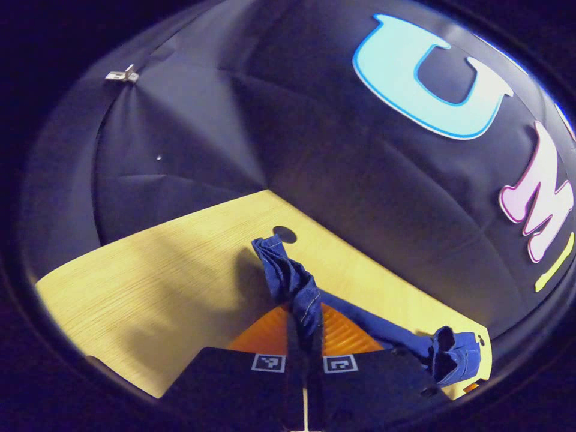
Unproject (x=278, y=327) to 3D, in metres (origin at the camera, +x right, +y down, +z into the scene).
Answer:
(-0.007, 0.078, 0.100)

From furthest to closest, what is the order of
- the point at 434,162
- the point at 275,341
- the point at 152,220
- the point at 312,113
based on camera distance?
the point at 152,220 → the point at 312,113 → the point at 434,162 → the point at 275,341

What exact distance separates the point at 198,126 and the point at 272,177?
0.245 metres

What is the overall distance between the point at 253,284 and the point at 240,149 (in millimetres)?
357

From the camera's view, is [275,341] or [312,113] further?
[312,113]

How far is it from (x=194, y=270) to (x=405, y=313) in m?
0.424

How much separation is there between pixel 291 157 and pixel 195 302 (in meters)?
0.364

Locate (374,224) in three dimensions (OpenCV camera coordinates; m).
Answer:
(0.191, 0.020, 0.393)

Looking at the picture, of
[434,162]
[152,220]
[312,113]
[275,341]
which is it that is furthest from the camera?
[152,220]

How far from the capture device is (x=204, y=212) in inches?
13.66

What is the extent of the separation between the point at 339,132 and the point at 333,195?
0.521ft

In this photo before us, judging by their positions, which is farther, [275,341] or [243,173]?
[243,173]

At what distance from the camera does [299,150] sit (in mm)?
391

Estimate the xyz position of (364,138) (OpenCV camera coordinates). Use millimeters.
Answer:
(136, -161, 304)

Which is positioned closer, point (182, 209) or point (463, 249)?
point (463, 249)

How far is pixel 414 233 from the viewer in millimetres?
345

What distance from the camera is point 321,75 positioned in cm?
26.6

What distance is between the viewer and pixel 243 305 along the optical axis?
220mm

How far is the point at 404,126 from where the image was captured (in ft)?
0.820

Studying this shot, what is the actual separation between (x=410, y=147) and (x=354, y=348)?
34.0 cm

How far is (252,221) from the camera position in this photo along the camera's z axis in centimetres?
39.1

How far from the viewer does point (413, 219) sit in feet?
1.090

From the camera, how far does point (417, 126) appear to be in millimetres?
236
